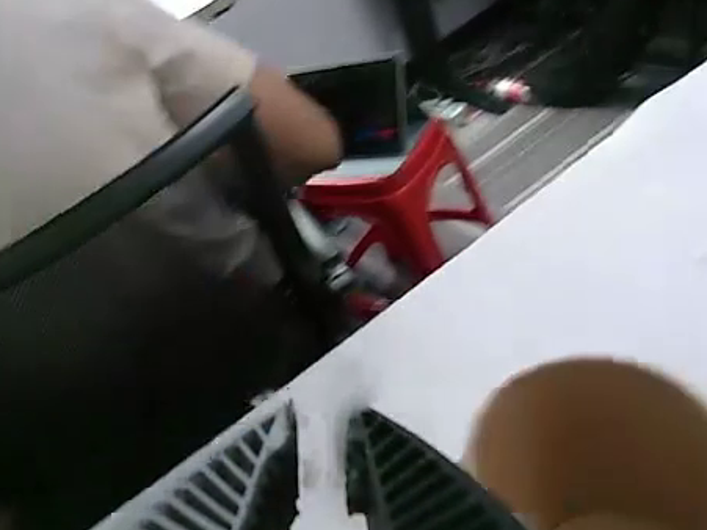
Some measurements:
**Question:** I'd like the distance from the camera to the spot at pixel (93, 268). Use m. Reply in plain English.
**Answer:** 0.60 m.

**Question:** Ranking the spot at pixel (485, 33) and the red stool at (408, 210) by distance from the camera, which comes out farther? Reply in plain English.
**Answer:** The spot at pixel (485, 33), I'd say.

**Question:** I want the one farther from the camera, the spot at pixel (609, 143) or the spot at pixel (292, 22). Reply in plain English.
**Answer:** I think the spot at pixel (292, 22).

